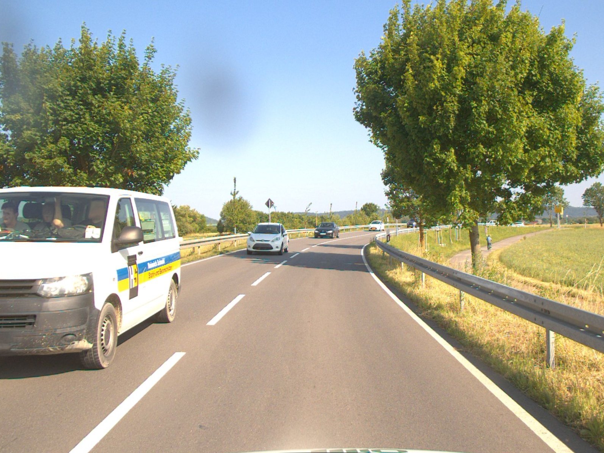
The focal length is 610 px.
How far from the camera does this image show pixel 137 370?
6368mm

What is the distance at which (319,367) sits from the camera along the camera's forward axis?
6602mm

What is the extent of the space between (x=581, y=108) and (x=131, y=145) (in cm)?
1562

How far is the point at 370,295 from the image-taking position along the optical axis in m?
13.3

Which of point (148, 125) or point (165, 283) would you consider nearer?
point (165, 283)

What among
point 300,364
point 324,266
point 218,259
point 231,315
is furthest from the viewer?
point 218,259

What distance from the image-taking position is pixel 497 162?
17957mm

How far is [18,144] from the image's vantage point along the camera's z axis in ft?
70.3

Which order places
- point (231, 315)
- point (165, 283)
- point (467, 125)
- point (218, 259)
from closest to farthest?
point (165, 283)
point (231, 315)
point (467, 125)
point (218, 259)

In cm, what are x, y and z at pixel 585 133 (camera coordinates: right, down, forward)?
(977, -305, 2059)

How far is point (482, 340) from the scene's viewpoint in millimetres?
7762

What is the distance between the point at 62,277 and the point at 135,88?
748 inches

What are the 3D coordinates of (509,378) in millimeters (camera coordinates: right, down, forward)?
(2117, 1483, 6156)

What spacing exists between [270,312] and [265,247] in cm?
1903

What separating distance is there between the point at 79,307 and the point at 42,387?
1153 millimetres

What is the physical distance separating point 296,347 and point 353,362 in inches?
39.9

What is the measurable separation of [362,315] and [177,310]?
310 centimetres

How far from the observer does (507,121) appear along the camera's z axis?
16.9 m

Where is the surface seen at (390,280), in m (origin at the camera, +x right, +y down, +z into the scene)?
(2.39, 1.39, 16.46)

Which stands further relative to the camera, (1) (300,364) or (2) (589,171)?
(2) (589,171)

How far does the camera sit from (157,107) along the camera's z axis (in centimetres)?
2285

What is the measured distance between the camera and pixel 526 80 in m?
19.1

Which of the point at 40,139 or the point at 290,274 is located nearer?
the point at 290,274
